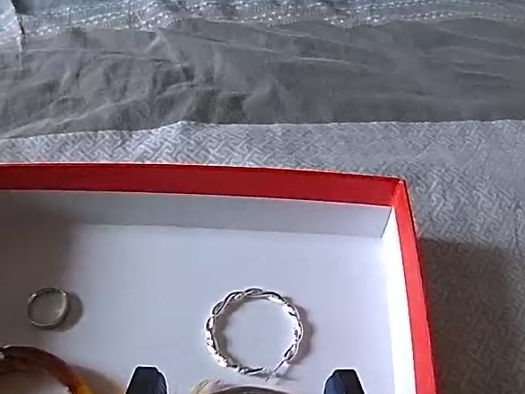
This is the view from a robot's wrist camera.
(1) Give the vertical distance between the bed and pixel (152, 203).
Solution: about 1.8 centimetres
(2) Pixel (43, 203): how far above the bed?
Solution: about 1.6 centimetres
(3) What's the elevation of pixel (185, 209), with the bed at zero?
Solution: about 1.6 centimetres
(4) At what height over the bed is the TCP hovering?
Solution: about 6.4 centimetres
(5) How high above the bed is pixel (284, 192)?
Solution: about 2.9 centimetres
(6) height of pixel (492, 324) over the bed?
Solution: about 0.0 centimetres
